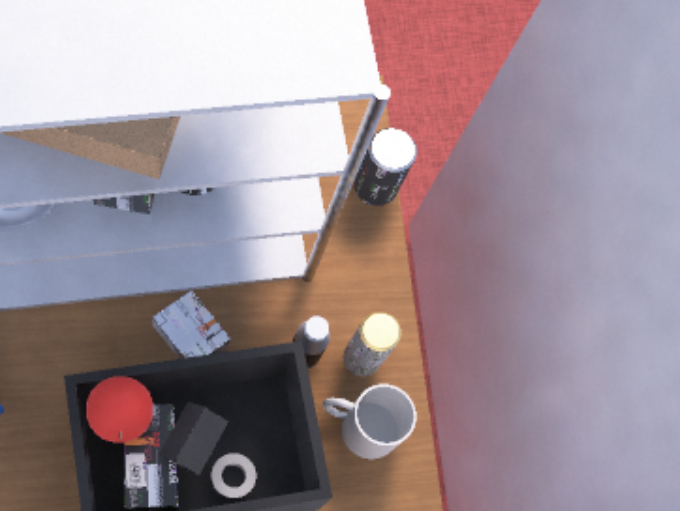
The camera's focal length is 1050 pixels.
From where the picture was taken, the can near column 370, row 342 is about 132 cm away.
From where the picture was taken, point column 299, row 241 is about 149 cm away.
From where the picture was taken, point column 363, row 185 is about 150 cm away.
